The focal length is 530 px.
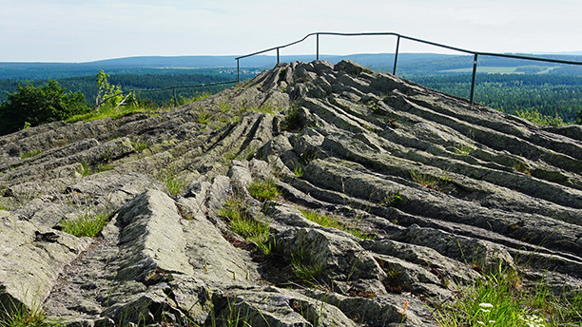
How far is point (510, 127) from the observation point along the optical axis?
11427 millimetres

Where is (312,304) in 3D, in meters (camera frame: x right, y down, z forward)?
(0.17, 1.18, 4.45)

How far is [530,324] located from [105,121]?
493 inches

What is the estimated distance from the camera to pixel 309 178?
31.1ft

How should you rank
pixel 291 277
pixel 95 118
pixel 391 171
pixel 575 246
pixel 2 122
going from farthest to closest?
pixel 2 122 → pixel 95 118 → pixel 391 171 → pixel 575 246 → pixel 291 277

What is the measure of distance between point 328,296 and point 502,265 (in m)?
2.52

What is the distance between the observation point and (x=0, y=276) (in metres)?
4.27

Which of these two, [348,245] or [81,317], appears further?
[348,245]

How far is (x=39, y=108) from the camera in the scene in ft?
187

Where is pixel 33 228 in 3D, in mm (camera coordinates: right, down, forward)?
(-2773, 702, 5571)

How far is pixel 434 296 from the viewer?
17.9 ft

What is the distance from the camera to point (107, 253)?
541 cm

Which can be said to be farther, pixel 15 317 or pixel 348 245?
pixel 348 245

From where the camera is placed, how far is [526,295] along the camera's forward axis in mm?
5808

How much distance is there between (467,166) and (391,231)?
262cm

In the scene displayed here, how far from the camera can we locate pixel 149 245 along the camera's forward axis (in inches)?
206

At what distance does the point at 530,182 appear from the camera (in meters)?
8.61

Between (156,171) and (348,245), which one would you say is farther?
(156,171)

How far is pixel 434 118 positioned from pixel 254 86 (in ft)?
25.2

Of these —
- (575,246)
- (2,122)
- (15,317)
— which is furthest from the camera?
(2,122)

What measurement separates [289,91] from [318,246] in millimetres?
10998

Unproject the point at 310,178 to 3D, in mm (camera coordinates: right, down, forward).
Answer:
(329, 265, 9476)

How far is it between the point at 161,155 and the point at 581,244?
7634 millimetres
